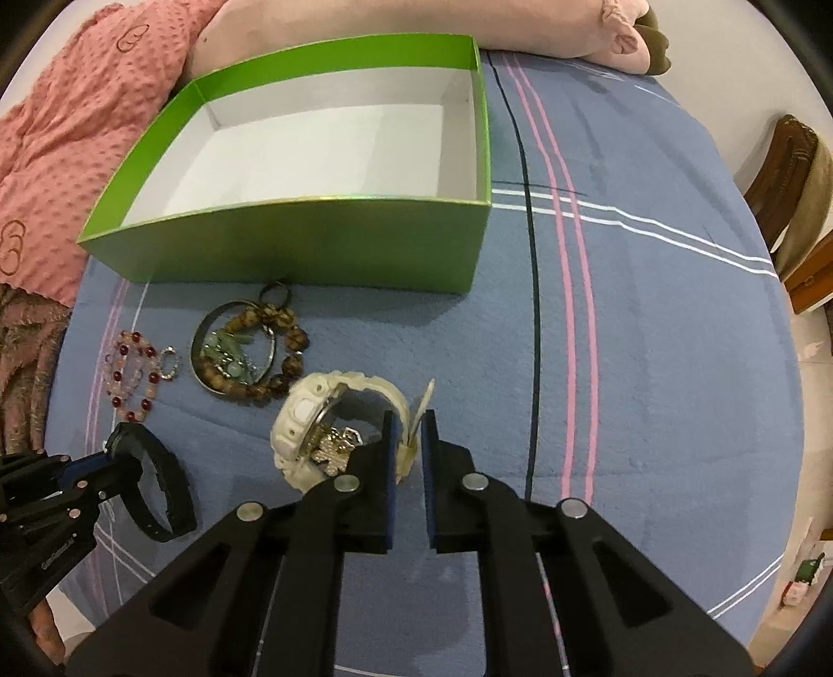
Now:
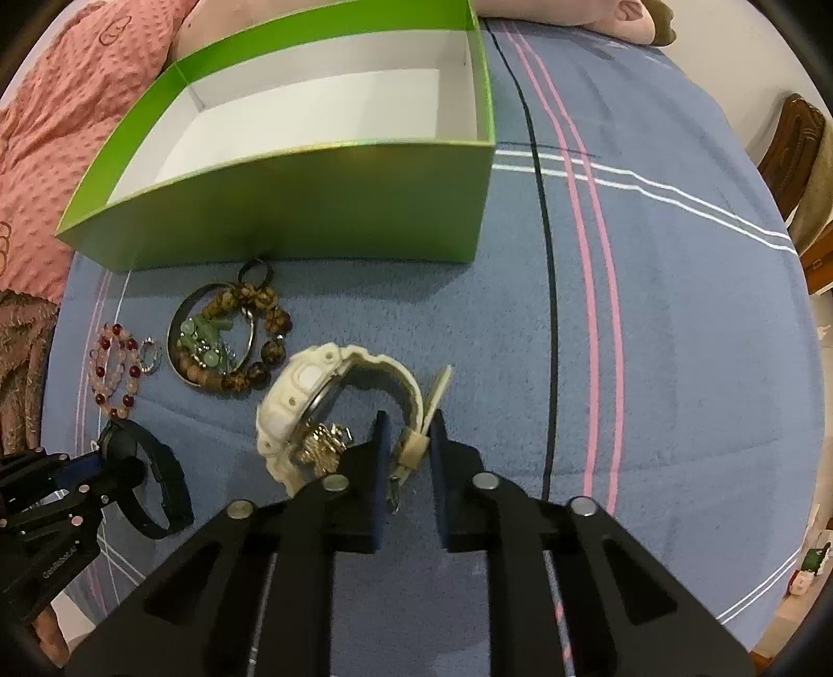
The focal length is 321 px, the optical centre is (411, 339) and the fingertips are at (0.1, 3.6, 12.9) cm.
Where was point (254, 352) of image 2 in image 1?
[275, 365]
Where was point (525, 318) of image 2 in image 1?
[512, 343]
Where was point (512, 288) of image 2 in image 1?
[502, 317]
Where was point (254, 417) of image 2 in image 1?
[272, 426]
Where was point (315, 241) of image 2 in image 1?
[332, 271]
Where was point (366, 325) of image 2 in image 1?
[376, 346]
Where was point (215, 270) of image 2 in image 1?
[236, 289]
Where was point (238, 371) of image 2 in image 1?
[260, 382]
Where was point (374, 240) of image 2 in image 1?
[385, 273]
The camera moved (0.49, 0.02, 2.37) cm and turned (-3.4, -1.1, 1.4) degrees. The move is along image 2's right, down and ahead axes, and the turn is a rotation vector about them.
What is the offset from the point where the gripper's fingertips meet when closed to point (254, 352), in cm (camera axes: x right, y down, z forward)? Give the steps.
Same point in image 1: (275, 365)
Lens distortion: too large to triangulate
Depth ≈ 14.6 cm
Right of the camera ≈ -7.8 cm
Down from the camera ≈ 0.6 cm
From the fingertips = (right, down, depth) - fingertips = (-7.8, 0.6, 14.6) - (0.1, 3.6, 12.9) = (-7.9, -3.0, 1.7) cm
If I closed now, would that point be between the fingertips? no
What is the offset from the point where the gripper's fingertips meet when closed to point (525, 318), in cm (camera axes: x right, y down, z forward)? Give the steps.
Same point in image 1: (512, 343)
Lens distortion: small
Corrected for the turn = (512, 343) rotated by (3.4, 1.1, -1.4) degrees = (519, 321)
Parallax in x = 519 - 525 = -6 px, too small to triangulate
Depth ≈ 14.0 cm
Right of the camera ≈ 5.2 cm
Down from the camera ≈ -1.0 cm
From the fingertips = (right, down, depth) - fingertips = (5.2, -1.0, 14.0) - (0.1, 3.6, 12.9) = (5.1, -4.6, 1.1) cm
If I closed now, would that point be between the fingertips? no
